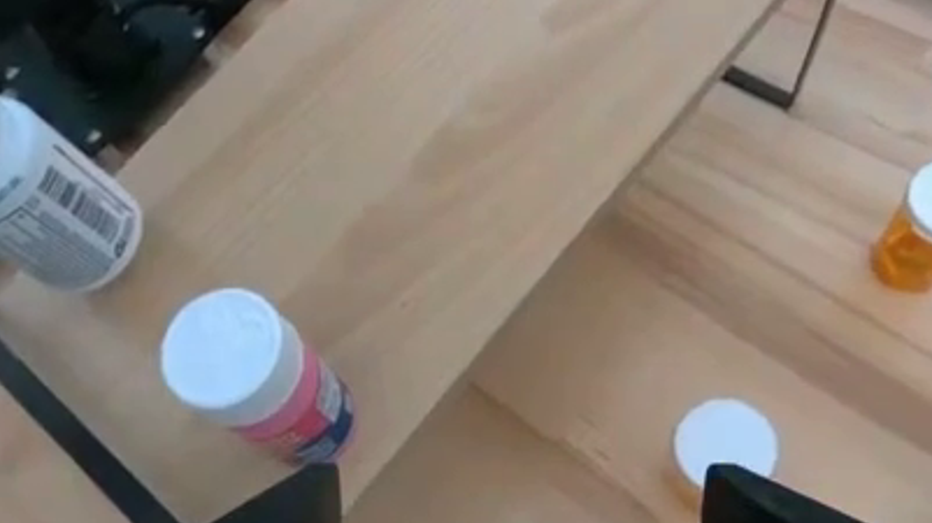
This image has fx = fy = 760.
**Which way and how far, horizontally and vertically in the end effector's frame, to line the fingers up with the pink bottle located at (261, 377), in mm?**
67 millimetres left, 24 millimetres down

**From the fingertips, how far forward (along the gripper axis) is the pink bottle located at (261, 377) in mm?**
106 millimetres

